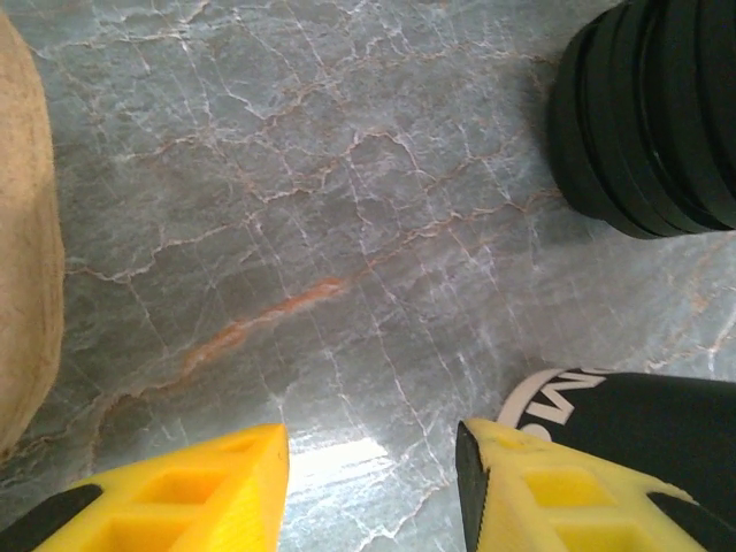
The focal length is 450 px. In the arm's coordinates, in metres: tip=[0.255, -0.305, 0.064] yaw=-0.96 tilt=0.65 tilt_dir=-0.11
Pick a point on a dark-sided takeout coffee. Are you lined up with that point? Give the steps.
Dark-sided takeout coffee: pixel (656, 420)
Where the gripper would land if it went straight down: (296, 392)
Gap right in the image ≈ 0.084 m
Gap up in the image ≈ -0.005 m
Image right, in the arm's axes = (cos(yaw), sin(yaw)) = (cos(-0.96), sin(-0.96)) = (0.574, -0.819)
Image up, in the arm's axes = (-sin(yaw), cos(yaw)) = (0.819, 0.574)
Move = gap right × image right + gap up × image up = 0.084 × (0.574, -0.819) + (-0.005) × (0.819, 0.574) = (0.044, -0.072) m
Goal = tip + move = (0.255, -0.305) + (0.044, -0.072) = (0.299, -0.377) m
Length of the move = √(0.044² + (-0.072)²) = 0.084 m
Lined up (within 0.02 m)? 0.084 ≥ 0.02, so no
